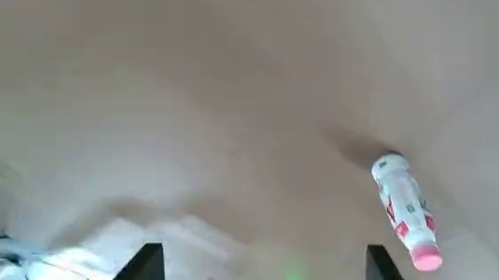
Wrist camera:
estimated depth of the bottle @ 405,212 ... 54.0 centimetres
end effector lateral offset to the bottle @ 405,212 ... right by 19.0 centimetres
